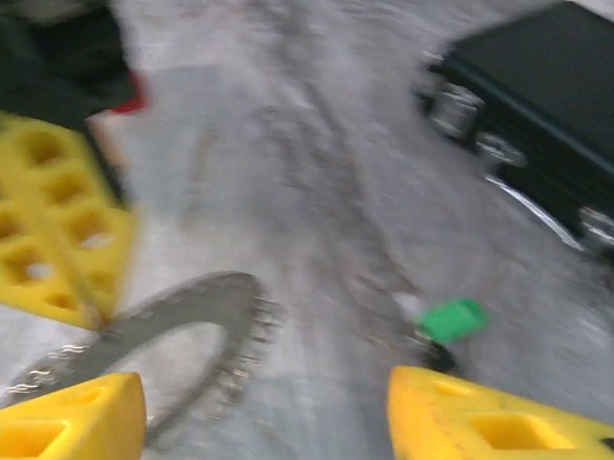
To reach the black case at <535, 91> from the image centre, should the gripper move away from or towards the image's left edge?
away from
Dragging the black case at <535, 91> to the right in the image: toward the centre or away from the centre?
away from the centre
